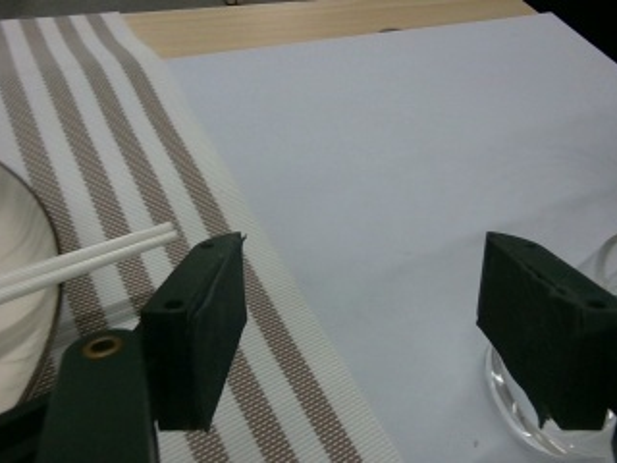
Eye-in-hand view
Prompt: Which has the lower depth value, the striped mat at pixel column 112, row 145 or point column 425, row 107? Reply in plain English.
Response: The striped mat at pixel column 112, row 145 is closer.

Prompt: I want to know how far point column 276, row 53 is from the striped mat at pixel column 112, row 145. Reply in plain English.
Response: Approximately 0.147 m.

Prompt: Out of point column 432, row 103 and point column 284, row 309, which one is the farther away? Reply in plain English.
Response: That's point column 432, row 103.

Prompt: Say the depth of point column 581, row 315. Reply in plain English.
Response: Around 0.066 m.

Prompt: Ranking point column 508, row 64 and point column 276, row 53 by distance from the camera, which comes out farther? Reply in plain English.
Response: That's point column 508, row 64.

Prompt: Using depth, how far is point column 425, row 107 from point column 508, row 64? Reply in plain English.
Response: About 0.133 m, straight-line.

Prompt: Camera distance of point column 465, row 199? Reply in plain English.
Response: Approximately 0.268 m.

